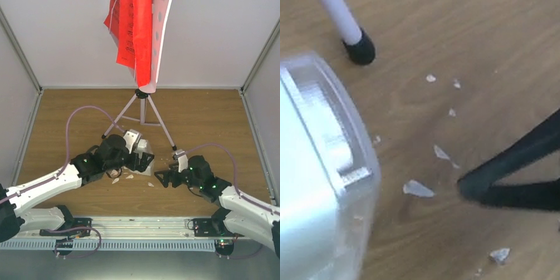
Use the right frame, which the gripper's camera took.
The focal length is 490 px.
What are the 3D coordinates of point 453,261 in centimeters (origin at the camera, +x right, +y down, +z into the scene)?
(2.2, 7.8, 32.4)

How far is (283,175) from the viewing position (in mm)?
100

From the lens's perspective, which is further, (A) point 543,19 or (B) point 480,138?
(A) point 543,19

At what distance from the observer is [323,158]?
0.105 meters

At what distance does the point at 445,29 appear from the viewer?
40.4 centimetres

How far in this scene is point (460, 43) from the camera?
40.4 cm

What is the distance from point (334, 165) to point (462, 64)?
0.987 feet

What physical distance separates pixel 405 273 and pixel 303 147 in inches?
8.63

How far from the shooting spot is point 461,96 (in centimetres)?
38.1

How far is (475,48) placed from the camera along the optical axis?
16.04 inches

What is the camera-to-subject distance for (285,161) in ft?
0.334

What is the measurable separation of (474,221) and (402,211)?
5.2 centimetres

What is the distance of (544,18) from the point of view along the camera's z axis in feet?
1.502

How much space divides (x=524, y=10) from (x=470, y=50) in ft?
0.282

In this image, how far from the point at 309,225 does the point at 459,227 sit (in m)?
0.240

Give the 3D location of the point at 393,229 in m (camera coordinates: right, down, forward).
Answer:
(-0.017, 0.056, 0.316)

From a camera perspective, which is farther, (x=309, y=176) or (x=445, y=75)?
(x=445, y=75)

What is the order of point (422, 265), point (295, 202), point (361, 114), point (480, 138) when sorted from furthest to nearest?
point (480, 138) → point (361, 114) → point (422, 265) → point (295, 202)

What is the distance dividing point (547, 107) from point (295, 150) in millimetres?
336

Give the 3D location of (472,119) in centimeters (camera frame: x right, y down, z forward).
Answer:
(4.0, -1.6, 37.6)

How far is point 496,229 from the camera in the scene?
1.133 feet

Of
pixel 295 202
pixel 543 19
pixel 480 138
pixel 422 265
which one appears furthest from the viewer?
pixel 543 19

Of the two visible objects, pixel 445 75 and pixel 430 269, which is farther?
pixel 445 75
